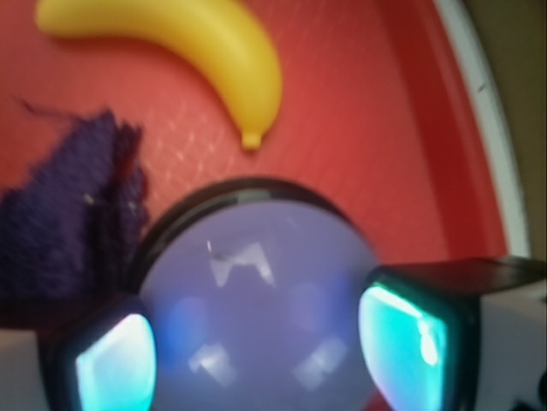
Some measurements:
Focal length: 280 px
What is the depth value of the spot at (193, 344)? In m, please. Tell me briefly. About 0.068 m from the camera.
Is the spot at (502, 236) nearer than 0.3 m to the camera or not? yep
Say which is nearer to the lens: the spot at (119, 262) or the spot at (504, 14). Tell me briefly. It's the spot at (119, 262).
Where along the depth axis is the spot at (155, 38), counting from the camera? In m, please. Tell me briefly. The camera is 0.089 m from the spot at (155, 38).
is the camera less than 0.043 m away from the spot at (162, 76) nope
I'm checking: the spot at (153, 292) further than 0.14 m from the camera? nope
